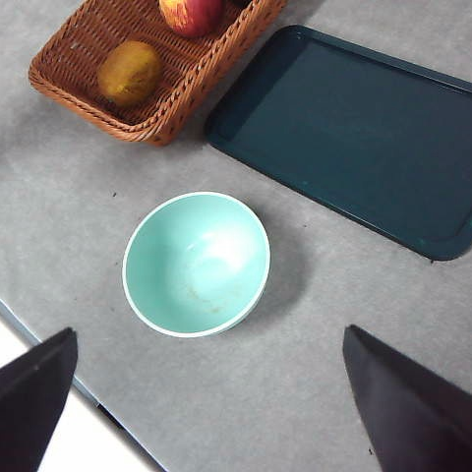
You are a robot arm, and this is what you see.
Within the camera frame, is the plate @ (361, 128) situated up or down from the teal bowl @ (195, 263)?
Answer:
up
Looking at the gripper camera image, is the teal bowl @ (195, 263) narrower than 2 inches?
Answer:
no
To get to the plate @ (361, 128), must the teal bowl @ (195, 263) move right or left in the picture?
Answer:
right
